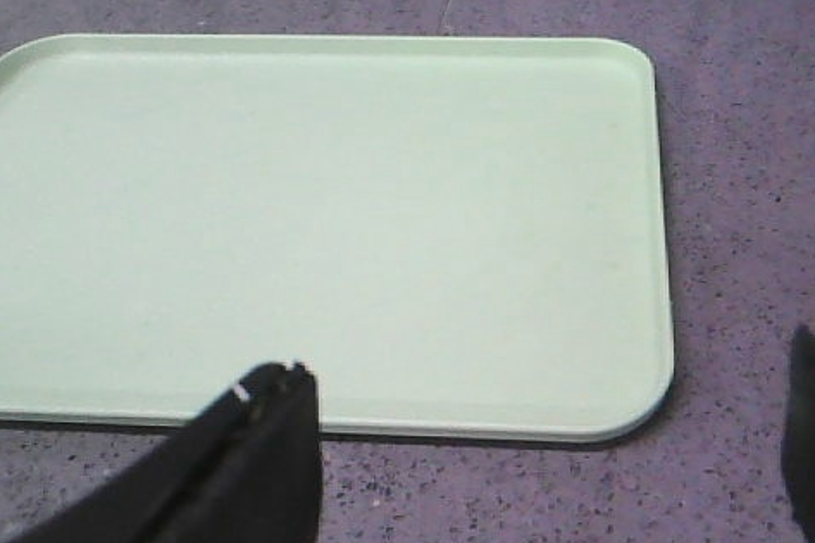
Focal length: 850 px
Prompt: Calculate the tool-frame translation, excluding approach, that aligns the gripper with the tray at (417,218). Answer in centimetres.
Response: 5.6 left, 8.0 down

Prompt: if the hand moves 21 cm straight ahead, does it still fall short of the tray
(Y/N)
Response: Y

